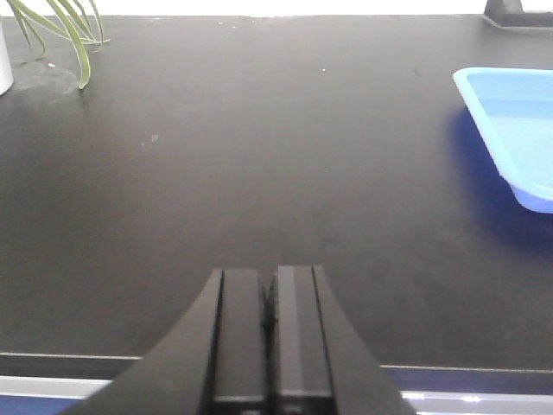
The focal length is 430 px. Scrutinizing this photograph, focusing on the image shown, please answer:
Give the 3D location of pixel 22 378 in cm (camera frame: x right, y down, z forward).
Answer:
(-14.1, 10.9, 24.8)

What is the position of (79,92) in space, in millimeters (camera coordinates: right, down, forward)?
(-233, -120, 536)

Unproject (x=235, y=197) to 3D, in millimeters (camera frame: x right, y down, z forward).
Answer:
(-26, 7, 358)

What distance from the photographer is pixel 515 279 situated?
11.08 inches

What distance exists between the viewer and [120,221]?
33.6 centimetres

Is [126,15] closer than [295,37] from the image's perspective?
No

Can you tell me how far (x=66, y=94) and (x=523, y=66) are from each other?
595 mm

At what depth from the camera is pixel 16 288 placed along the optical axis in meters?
0.283

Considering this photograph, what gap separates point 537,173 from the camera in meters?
0.378

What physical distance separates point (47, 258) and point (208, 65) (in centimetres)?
38.7

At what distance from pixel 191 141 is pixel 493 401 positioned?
32.9cm

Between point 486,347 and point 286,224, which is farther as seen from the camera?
point 286,224

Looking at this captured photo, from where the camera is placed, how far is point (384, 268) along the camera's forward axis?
0.291 meters

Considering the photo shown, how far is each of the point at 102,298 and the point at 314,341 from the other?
22.6 centimetres

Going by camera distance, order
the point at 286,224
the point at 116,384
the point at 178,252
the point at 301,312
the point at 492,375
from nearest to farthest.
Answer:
the point at 116,384
the point at 301,312
the point at 492,375
the point at 178,252
the point at 286,224

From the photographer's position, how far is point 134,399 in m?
0.065

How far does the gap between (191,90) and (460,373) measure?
1.408 feet

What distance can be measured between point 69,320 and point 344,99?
375 millimetres

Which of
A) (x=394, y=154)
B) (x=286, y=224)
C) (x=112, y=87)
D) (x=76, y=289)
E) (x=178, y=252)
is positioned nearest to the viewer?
(x=76, y=289)

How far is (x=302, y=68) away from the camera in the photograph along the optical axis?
59.1 centimetres

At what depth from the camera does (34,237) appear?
0.323 meters

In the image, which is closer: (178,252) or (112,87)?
(178,252)

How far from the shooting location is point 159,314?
26.5 cm
